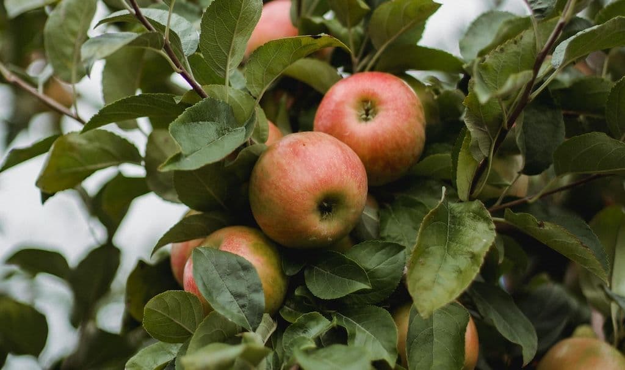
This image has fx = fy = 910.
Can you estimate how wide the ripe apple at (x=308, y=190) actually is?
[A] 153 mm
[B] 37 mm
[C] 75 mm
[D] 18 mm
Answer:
C
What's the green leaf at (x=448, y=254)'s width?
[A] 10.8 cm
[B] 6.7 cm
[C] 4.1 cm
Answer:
C
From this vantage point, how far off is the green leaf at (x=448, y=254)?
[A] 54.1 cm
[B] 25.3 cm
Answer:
A
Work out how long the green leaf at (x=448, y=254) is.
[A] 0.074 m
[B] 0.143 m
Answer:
A
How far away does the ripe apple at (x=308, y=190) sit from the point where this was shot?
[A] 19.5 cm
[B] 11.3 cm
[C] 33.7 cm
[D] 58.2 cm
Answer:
D
